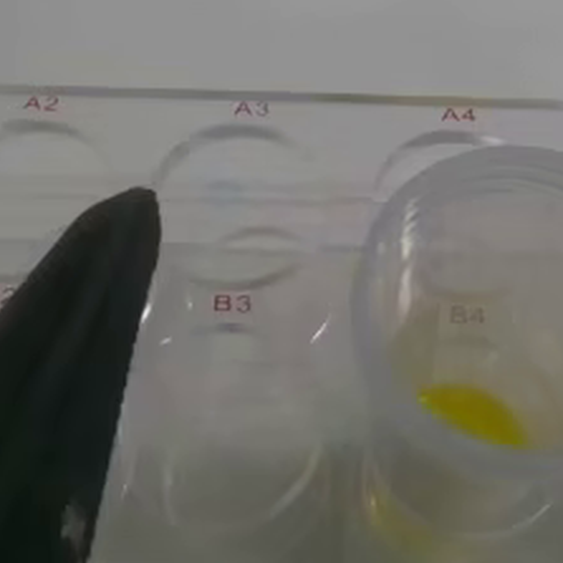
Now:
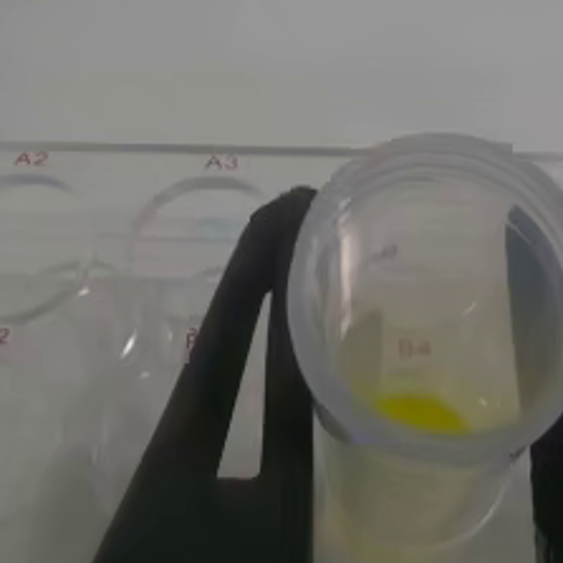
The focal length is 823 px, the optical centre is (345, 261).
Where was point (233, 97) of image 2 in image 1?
[261, 38]
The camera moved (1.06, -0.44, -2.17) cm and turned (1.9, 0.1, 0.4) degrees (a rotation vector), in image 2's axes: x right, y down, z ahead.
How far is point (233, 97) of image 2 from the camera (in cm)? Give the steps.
Same point in image 1: (261, 38)
Lens distortion: small
Without the rotation = (261, 38) rotated by (-1.9, -0.1, -0.4) degrees = (259, 68)
Parallax in y = 68 - 97 = -29 px
Pixels from centre = 68 - 261 = -193 px
Depth = (focal length * move down - pixels from centre * move ahead) / parallax = (823 * (-0.44) - (-193) * (-2.17)) / (-29) = (-362.12 - 418.81) / (-29) = -780.93 / (-29) = 26.9 cm
